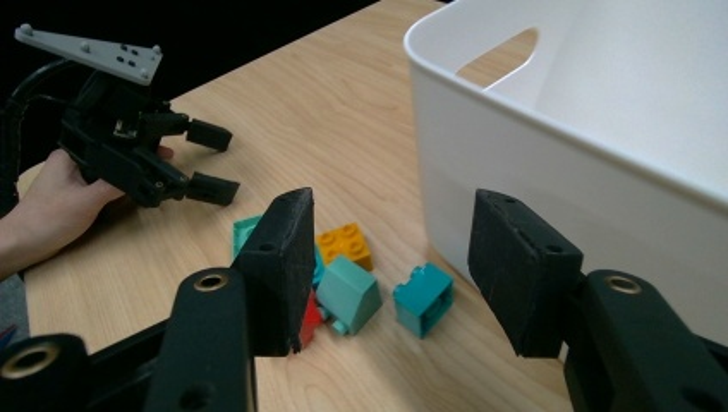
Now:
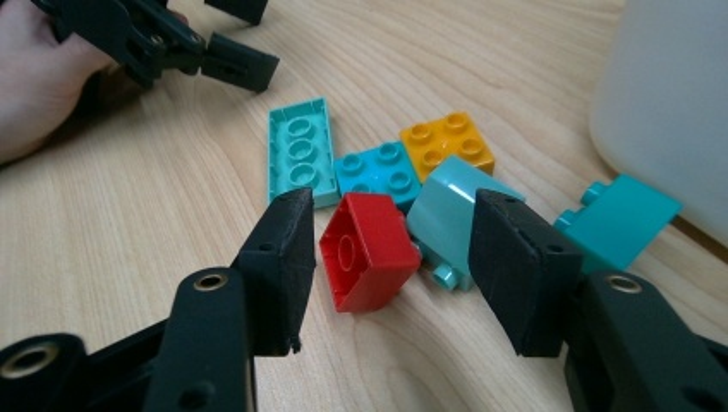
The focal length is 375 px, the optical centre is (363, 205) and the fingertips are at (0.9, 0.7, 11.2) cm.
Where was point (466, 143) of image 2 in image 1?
[352, 244]
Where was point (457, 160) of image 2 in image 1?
[342, 257]
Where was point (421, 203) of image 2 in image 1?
[323, 283]
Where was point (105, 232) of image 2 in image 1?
[116, 313]
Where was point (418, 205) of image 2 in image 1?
[322, 284]
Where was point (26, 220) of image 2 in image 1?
[53, 308]
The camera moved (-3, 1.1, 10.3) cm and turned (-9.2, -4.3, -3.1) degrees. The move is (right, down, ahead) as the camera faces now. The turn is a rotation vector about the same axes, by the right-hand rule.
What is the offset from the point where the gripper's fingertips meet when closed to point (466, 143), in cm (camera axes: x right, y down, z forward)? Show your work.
Match in image 1: (352, 244)
Lens distortion: small
Corrected for the turn = (352, 244) rotated by (9.2, 4.3, 3.1) degrees = (380, 184)
Shift in x = 380 - 466 = -86 px
Pixels from centre = 380 - 363 = 17 px
Depth = (focal length * move right - pixels from centre * move ahead) / shift = (375 * (-3) - 17 * 10.3) / (-86) = (-1125 - 175.1) / (-86) = -1300.1 / (-86) = 15.1 cm
Right of the camera = (x - centre x) * depth / focal length = (466 - 363) * 15.1 / 375 = 4.1 cm
Down from the camera = (y - centre y) * depth / focal length = (143 - 205) * 15.1 / 375 = -2.5 cm
From the fingertips = (right, down, depth) - fingertips = (4.1, -2.5, 15.1) - (0.9, 0.7, 11.2) = (3.2, -3.2, 3.9) cm
Between the fingers? no
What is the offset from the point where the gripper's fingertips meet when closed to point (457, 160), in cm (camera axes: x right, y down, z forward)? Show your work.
Match in image 1: (342, 257)
Lens distortion: small
Corrected for the turn = (342, 257) rotated by (9.2, 4.3, 3.1) degrees = (369, 196)
Shift in x = 369 - 457 = -88 px
Pixels from centre = 369 - 363 = 6 px
Depth = (focal length * move right - pixels from centre * move ahead) / shift = (375 * (-3) - 6 * 10.3) / (-88) = (-1125 - 61.8) / (-88) = -1186.8 / (-88) = 13.5 cm
Right of the camera = (x - centre x) * depth / focal length = (457 - 363) * 13.5 / 375 = 3.4 cm
Down from the camera = (y - centre y) * depth / focal length = (160 - 205) * 13.5 / 375 = -1.6 cm
From the fingertips = (right, down, depth) - fingertips = (3.4, -1.6, 13.5) - (0.9, 0.7, 11.2) = (2.5, -2.3, 2.3) cm
Between the fingers? no
